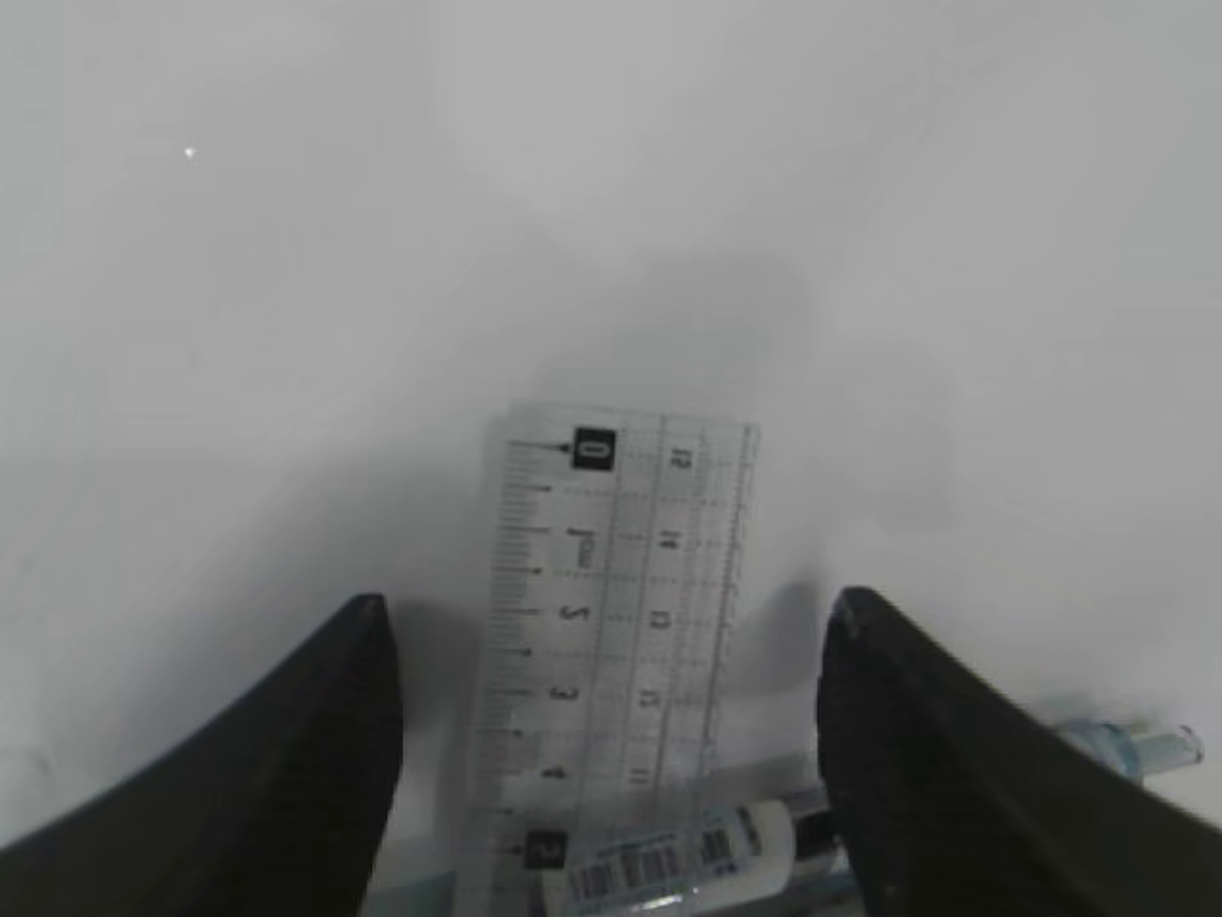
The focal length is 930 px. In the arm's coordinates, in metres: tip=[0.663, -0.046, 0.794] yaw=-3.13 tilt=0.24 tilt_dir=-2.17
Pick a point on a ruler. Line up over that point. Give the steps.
Ruler: pixel (621, 633)
Spot straight below the gripper: (603, 613)
Error right in the picture: about 0.002 m
Error up in the picture: about -0.002 m
Picture right, in the arm's axes = (cos(yaw), sin(yaw)) = (cos(-3.13), sin(-3.13)) = (-1.000, -0.012)
Picture up, in the arm's axes = (-sin(yaw), cos(yaw)) = (0.012, -1.000)
Move = error right * picture right + error up * picture up = 0.002 * (-1.000, -0.012) + (-0.002) * (0.012, -1.000) = (-0.002, 0.002) m
Goal = tip + move = (0.663, -0.046) + (-0.002, 0.002) = (0.661, -0.044) m
Length of the move = sqrt((-0.002)^2 + 0.002^2) = 0.003 m
Already lined up (within 0.02 m)? 0.003 < 0.02, so yes
